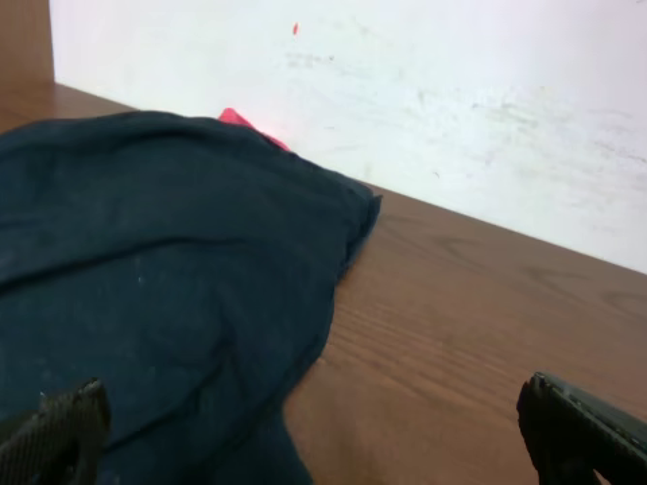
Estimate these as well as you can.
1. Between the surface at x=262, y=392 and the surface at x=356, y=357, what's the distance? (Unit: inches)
4.1 inches
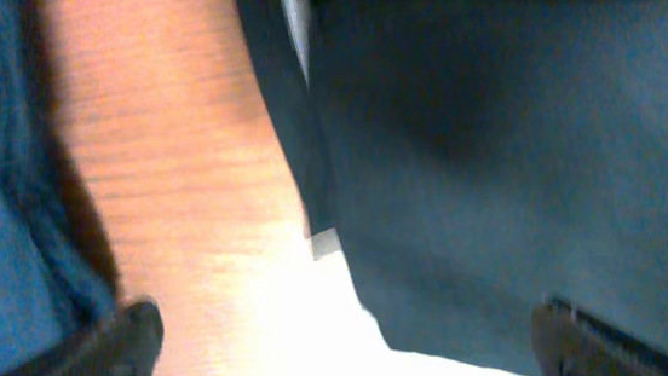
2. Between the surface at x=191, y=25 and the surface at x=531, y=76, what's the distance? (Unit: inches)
6.2 inches
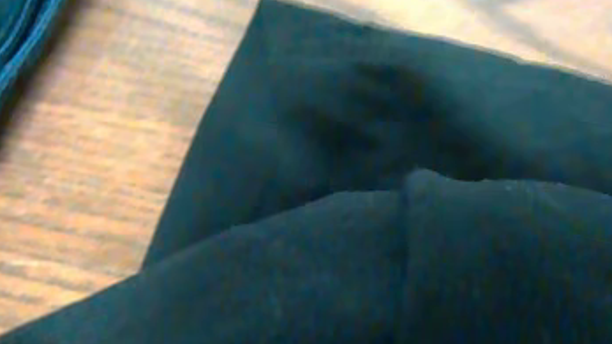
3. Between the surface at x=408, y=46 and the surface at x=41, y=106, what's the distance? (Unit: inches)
6.7 inches
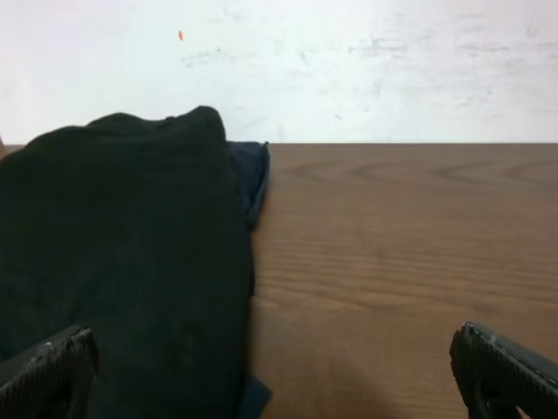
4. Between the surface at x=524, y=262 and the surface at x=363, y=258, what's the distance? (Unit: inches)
6.0 inches
